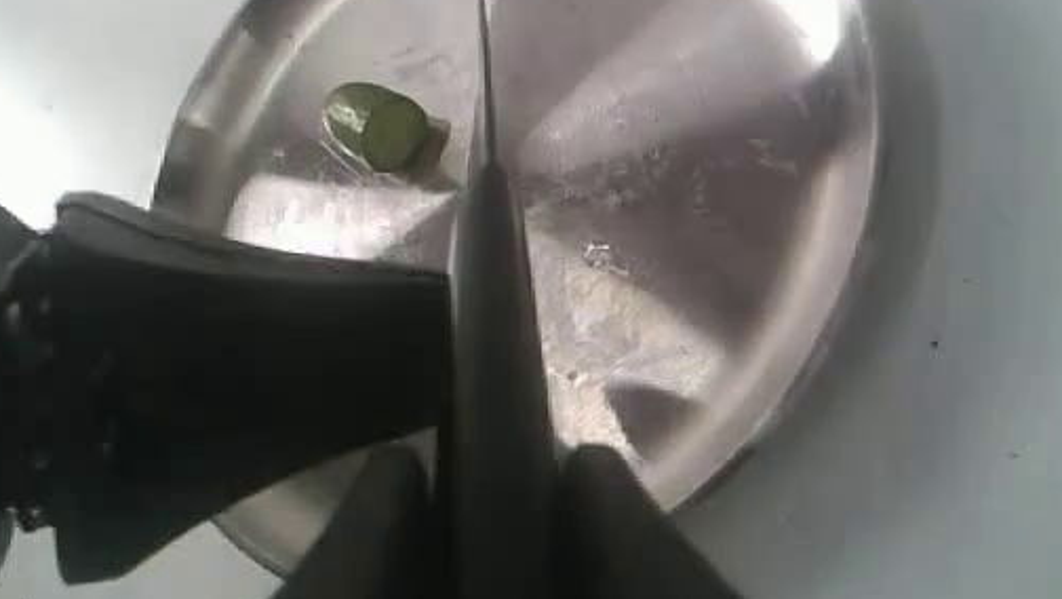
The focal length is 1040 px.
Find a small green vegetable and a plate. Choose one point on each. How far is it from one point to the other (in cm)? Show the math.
Small green vegetable: at (380, 127), depth ~ 33.9 cm
Plate: at (728, 119), depth ~ 29.4 cm
Offset in the image plane ~ 10.2 cm
Depth offset = 33.9 - 29.4 = 4.5 cm
Total distance = sqrt(offset in the image plane**2 + depth offset**2) = sqrt(10.2**2 + 4.5**2) = 11.1 cm
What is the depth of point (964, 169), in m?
0.26
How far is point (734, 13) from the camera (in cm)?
30.3
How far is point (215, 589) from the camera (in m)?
0.34
